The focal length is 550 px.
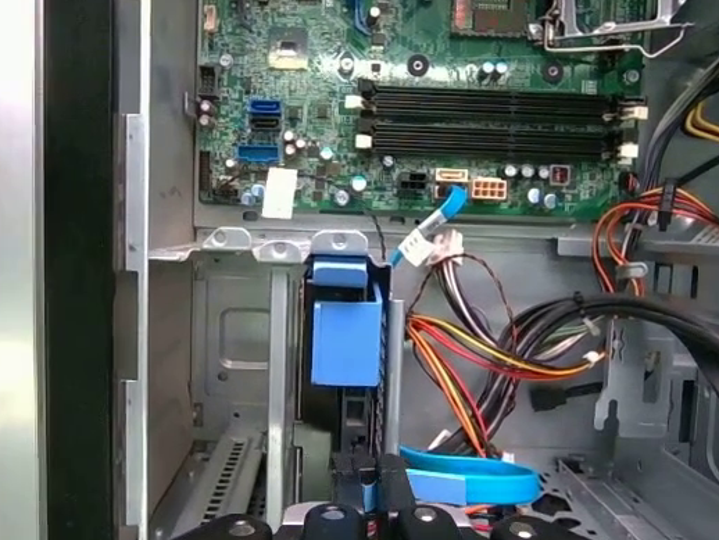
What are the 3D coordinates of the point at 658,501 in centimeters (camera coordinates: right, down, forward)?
(15.4, 11.9, 28.9)

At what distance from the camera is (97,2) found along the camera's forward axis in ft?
0.47

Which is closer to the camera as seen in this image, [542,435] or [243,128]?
[243,128]

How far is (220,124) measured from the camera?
0.30 metres

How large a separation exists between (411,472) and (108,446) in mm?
87

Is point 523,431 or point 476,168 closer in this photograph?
point 476,168

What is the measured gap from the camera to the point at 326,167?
0.992ft

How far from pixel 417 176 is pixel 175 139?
12.7cm

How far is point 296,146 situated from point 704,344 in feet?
0.70

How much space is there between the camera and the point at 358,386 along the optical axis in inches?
6.88

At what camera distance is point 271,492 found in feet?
0.57

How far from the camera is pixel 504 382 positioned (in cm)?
27.0

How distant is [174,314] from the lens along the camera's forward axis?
27.6cm

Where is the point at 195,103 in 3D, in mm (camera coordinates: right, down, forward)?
(-89, -90, 291)

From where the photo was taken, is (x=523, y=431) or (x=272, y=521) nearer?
(x=272, y=521)

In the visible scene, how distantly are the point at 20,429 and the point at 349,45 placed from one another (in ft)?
0.98

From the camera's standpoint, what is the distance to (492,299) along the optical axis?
32.4cm
